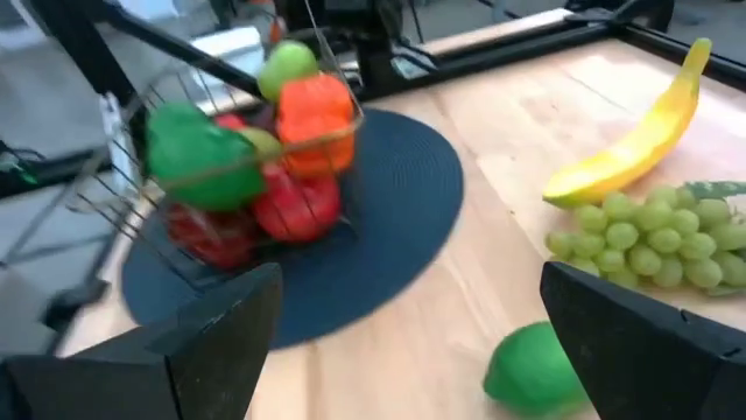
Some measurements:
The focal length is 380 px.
Turning the camera which way, right or left, would fail to move the green lime near (532, 380) toward the centre of the frame? Format: JSON
Answer: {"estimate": "left"}
If you stood in front of the camera looking at it, would the basket near (229, 239) be on your left? Format: JSON
Answer: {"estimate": "no"}
If the camera had to face away from the green lime near (532, 380), which way would it rotate, left or right? Format: JSON
Answer: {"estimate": "left"}
